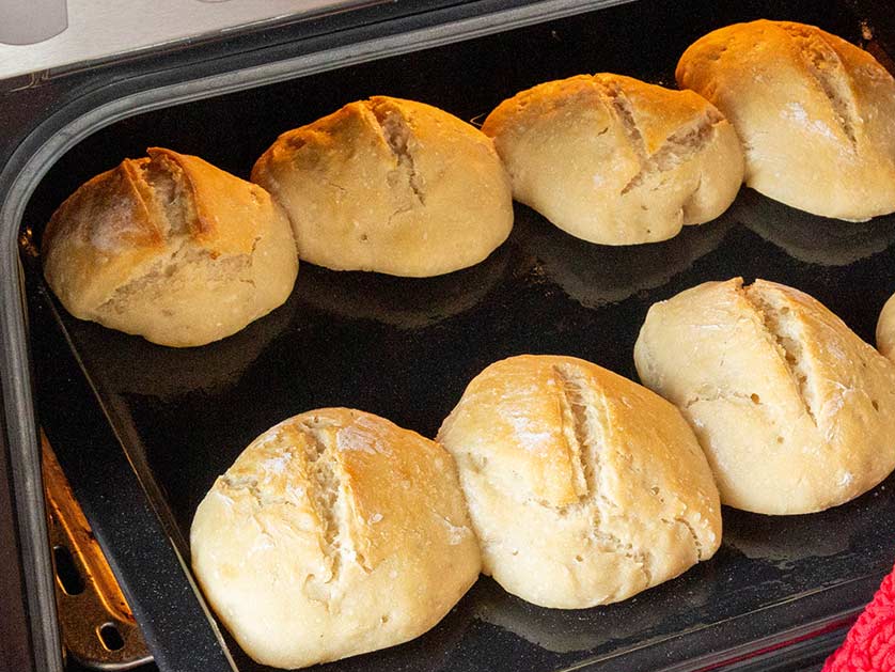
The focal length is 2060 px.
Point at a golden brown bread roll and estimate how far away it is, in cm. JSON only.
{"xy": [332, 538], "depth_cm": 69.9}
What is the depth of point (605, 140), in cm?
83.0
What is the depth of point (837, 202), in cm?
85.9
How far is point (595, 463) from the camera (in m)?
0.73
